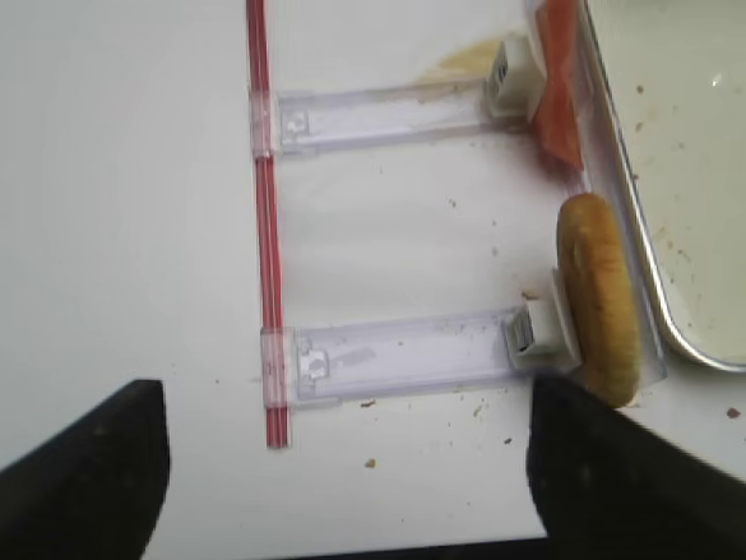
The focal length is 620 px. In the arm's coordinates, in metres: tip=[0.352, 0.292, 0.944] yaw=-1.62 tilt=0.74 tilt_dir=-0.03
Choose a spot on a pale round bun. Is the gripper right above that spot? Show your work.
Pale round bun: pixel (591, 251)
Spot straight below the gripper: (350, 477)
Gap right in the image: about 0.090 m
Gap up in the image: about 0.072 m
Image right, in the arm's axes = (cos(yaw), sin(yaw)) = (cos(-1.62), sin(-1.62)) = (-0.049, -0.999)
Image up, in the arm's axes = (-sin(yaw), cos(yaw)) = (0.999, -0.049)
Move = gap right * image right + gap up * image up = 0.090 * (-0.049, -0.999) + 0.072 * (0.999, -0.049) = (0.068, -0.093) m
Goal = tip + move = (0.352, 0.292) + (0.068, -0.093) = (0.420, 0.199) m
Distance to move = sqrt(0.068^2 + (-0.093)^2) = 0.115 m
Lined up (within 0.02 m)? 0.115 >= 0.02, so no
